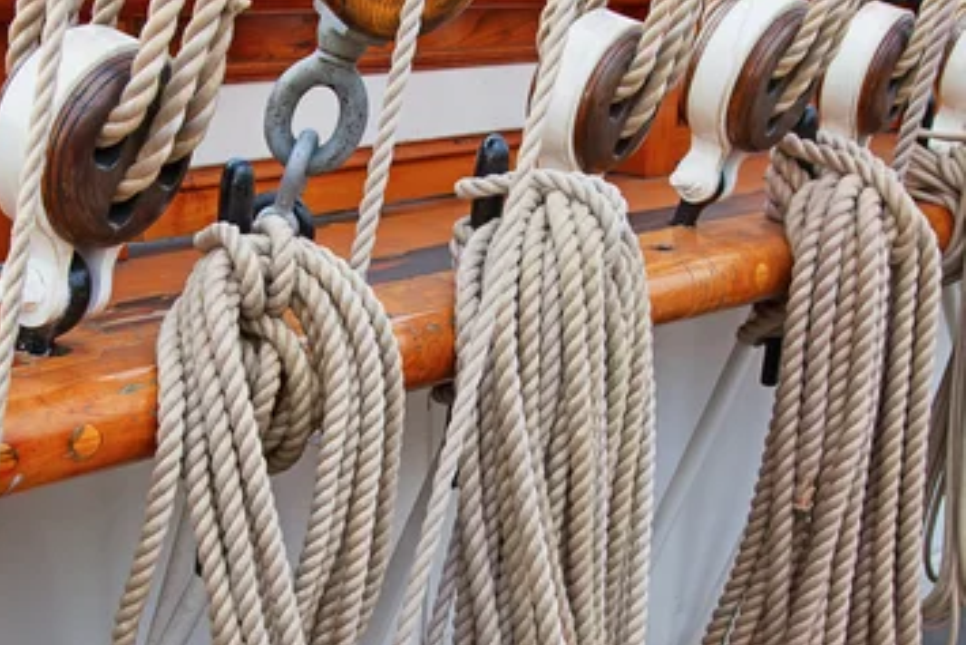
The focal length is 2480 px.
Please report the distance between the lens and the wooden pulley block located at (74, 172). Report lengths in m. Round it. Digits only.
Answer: 2.0
